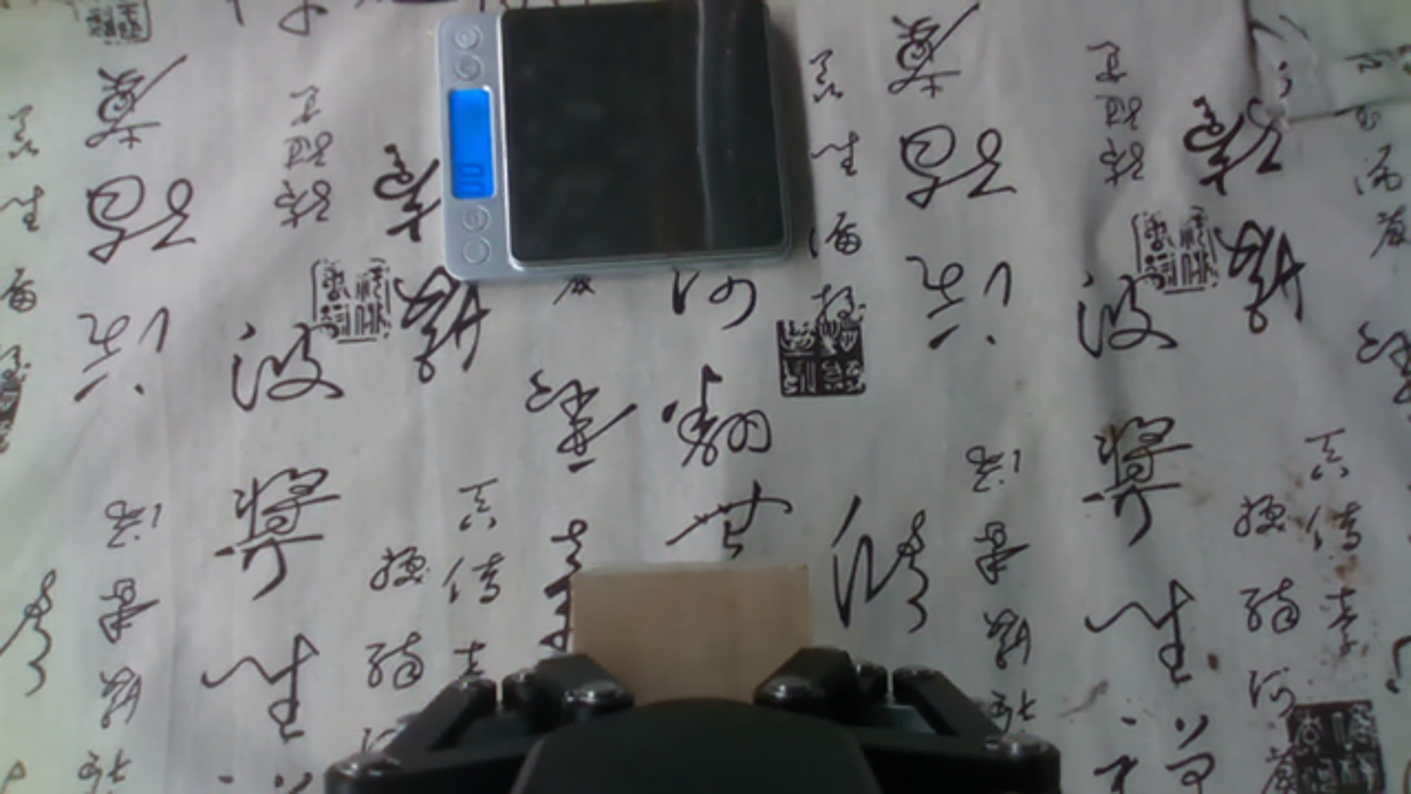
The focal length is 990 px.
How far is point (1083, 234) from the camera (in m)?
0.36
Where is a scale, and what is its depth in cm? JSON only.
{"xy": [629, 129], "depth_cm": 35.8}
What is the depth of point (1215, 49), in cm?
37.4
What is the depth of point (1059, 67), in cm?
37.5
